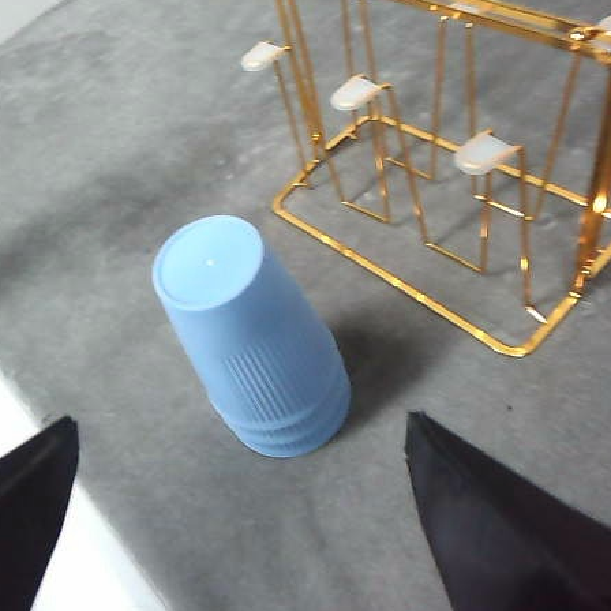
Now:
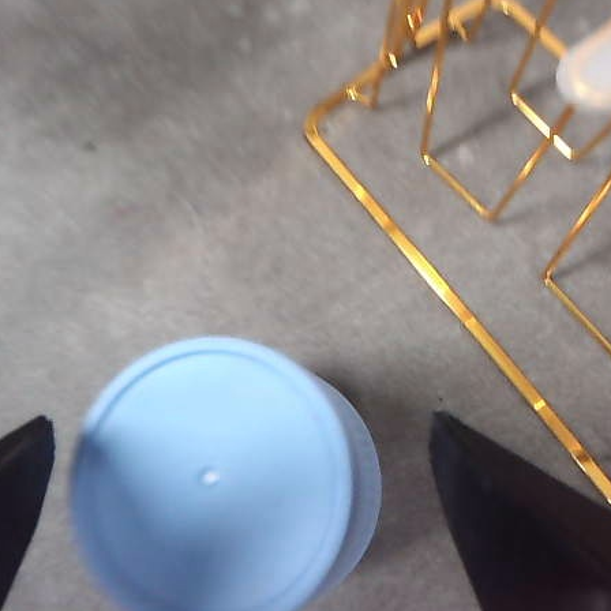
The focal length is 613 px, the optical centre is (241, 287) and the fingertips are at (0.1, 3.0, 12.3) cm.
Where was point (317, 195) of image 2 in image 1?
[286, 239]
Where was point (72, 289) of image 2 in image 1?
[150, 326]
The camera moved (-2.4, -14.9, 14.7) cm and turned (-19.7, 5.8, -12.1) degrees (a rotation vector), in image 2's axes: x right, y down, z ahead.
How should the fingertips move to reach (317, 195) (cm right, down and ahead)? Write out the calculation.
Match in image 1: (286, 239)
Lens distortion: small
Without the rotation = (286, 239) rotated by (19.7, -5.8, 12.1) degrees = (258, 19)
Disparity in y = 19 - 195 = -176 px
Pixels from centre = 19 - 287 = -268 px
Depth = (focal length × move down - pixels from centre × move ahead) / disparity = (613 × (-14.9) - (-268) × 14.7) / (-176) = (-9133.7 - (-3939.6)) / (-176) = -5194.1 / (-176) = 29.5 cm
Right of the camera = (x - centre x) × depth / focal length = (317 - 241) × 29.5 / 613 = 3.7 cm
Down from the camera = (y - centre y) × depth / focal length = (195 - 287) × 29.5 / 613 = -4.4 cm
From the fingertips = (right, down, depth) - fingertips = (3.7, -4.4, 29.5) - (0.1, 3.0, 12.3) = (3.6, -7.4, 17.2) cm
If I closed now, would that point be between the fingertips? no
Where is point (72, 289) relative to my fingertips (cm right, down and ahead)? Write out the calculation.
Match in image 1: (150, 326)
Lens distortion: small
Without the rotation = (150, 326) rotated by (19.7, -5.8, 12.1) degrees = (96, 82)
Disparity in y = 82 - 289 = -207 px
Pixels from centre = 82 - 287 = -205 px
Depth = (focal length × move down - pixels from centre × move ahead) / disparity = (613 × (-14.9) - (-205) × 14.7) / (-207) = (-9133.7 - (-3013.5)) / (-207) = -6120.2 / (-207) = 29.6 cm
Right of the camera = (x - centre x) × depth / focal length = (72 - 241) × 29.6 / 613 = -8.2 cm
Down from the camera = (y - centre y) × depth / focal length = (289 - 287) × 29.6 / 613 = 0.1 cm
From the fingertips = (right, down, depth) - fingertips = (-8.2, 0.1, 29.6) - (0.1, 3.0, 12.3) = (-8.3, -2.9, 17.3) cm
If I closed now, would that point be between the fingertips? no
